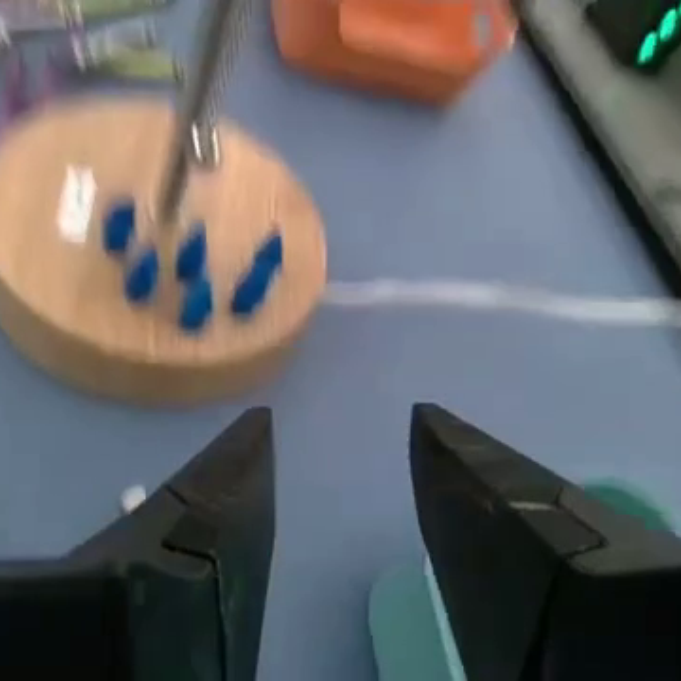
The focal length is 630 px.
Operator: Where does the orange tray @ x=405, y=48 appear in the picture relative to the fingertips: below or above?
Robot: above
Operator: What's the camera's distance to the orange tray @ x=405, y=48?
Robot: 388 mm
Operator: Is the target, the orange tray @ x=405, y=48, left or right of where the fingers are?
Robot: right
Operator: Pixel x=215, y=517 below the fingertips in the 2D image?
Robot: yes
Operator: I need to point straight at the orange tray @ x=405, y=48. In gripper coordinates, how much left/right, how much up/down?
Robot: right: 67 mm / up: 90 mm
